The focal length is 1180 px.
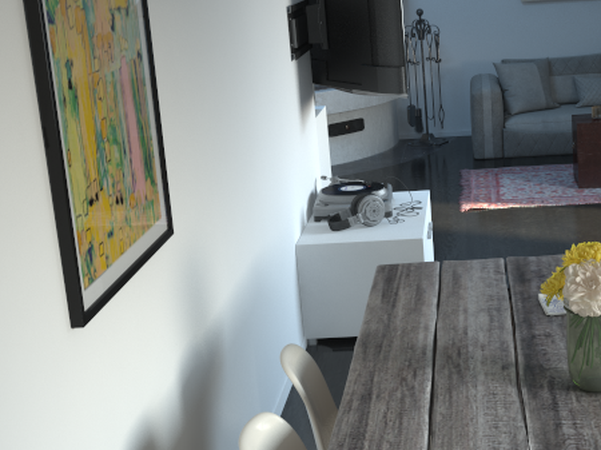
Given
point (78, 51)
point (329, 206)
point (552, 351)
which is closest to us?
point (78, 51)

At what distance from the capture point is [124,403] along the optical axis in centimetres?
291

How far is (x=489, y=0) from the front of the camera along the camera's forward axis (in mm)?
10915

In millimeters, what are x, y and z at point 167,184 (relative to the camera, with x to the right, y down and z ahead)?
(-359, -109, 3303)

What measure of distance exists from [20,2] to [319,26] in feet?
13.3

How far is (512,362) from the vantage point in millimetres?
3068

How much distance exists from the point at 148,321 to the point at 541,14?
846 centimetres

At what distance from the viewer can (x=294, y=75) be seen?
5.91 metres

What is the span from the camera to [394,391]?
9.68 ft

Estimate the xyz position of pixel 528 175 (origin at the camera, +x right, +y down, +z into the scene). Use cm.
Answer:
(179, -39, 919)

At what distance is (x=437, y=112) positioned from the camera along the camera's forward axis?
36.9 feet

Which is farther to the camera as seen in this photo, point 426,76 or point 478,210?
point 426,76

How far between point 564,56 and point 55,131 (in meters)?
9.08

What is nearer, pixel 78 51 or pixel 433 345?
pixel 78 51

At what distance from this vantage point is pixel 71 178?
2554 mm

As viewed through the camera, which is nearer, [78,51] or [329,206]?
[78,51]

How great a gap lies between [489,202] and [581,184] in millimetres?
746

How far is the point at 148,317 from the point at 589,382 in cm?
115

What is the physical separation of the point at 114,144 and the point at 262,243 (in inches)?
77.8

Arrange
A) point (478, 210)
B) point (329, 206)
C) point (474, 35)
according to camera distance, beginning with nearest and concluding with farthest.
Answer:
point (329, 206) < point (478, 210) < point (474, 35)

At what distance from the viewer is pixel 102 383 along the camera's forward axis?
2.75 m

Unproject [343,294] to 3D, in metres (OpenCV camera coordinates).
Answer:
(0.21, 0.33, 5.65)

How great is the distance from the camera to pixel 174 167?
3499mm
